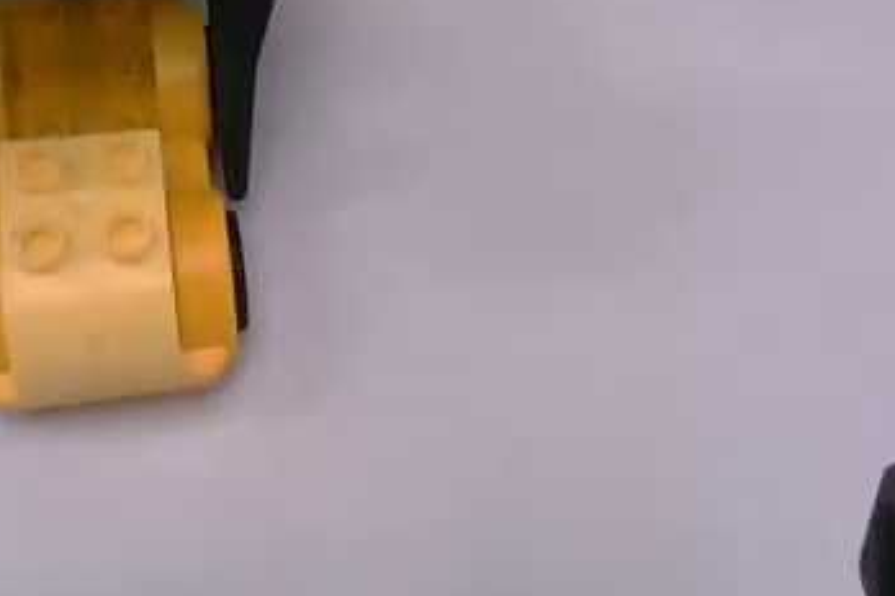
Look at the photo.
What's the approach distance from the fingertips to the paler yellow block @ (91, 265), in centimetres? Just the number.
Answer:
9.2
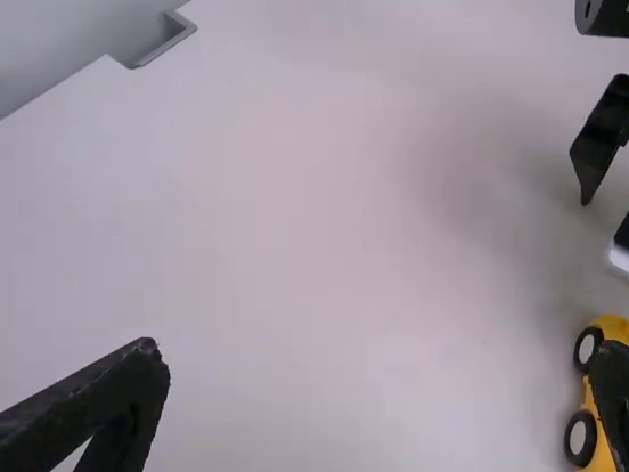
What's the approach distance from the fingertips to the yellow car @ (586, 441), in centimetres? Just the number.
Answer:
7.9
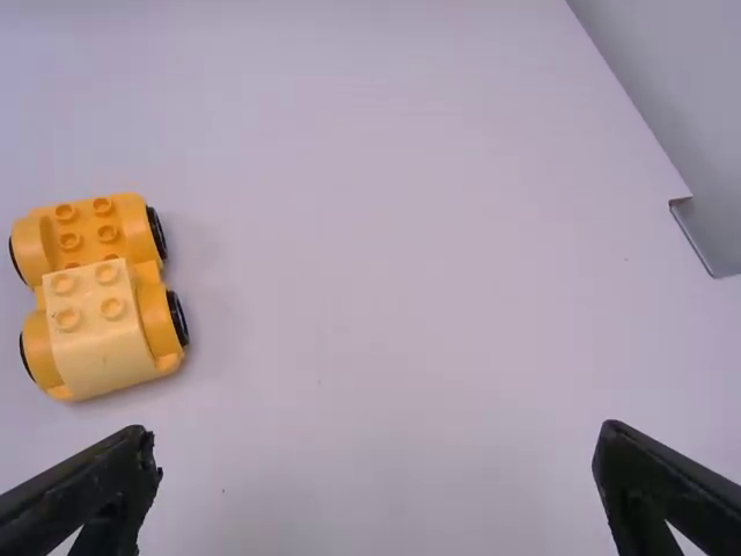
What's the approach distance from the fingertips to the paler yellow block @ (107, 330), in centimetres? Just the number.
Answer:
8.1
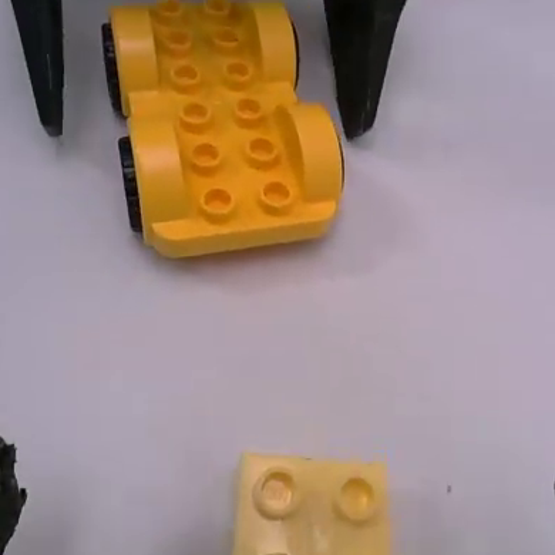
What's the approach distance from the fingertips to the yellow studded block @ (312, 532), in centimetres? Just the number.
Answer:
0.6
